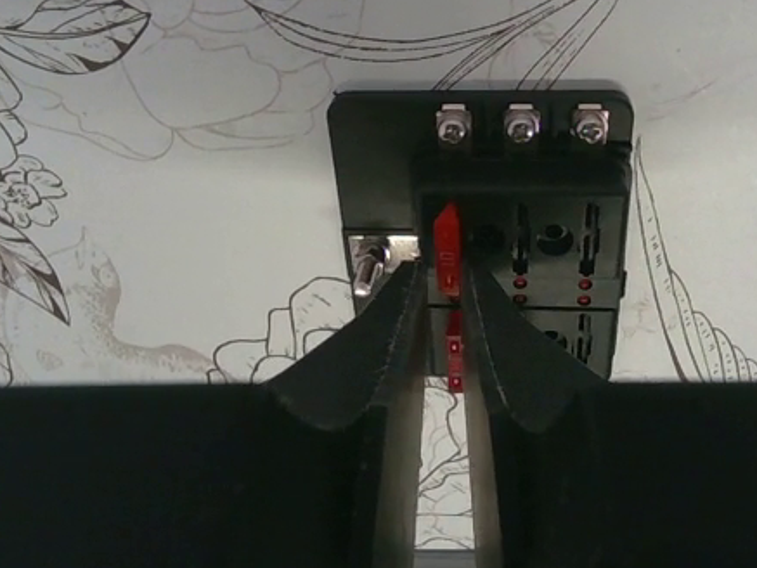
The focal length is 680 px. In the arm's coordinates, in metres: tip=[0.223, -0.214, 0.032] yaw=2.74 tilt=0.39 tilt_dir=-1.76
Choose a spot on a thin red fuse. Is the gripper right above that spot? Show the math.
Thin red fuse: pixel (446, 225)
Where the gripper would land: (425, 253)
Error right in the image: about 0.005 m
Error up in the image: about 0.010 m
Image right, in the arm's axes = (cos(yaw), sin(yaw)) = (cos(2.74), sin(2.74)) = (-0.920, 0.391)
Image up, in the arm's axes = (-sin(yaw), cos(yaw)) = (-0.391, -0.920)
Move = error right * image right + error up * image up = 0.005 * (-0.920, 0.391) + 0.010 * (-0.391, -0.920) = (-0.009, -0.007) m
New position = tip + move = (0.223, -0.214) + (-0.009, -0.007) = (0.214, -0.221) m
Length of the move = sqrt((-0.009)^2 + (-0.007)^2) = 0.011 m
Lined up (within 0.02 m)? 0.011 < 0.02, so yes
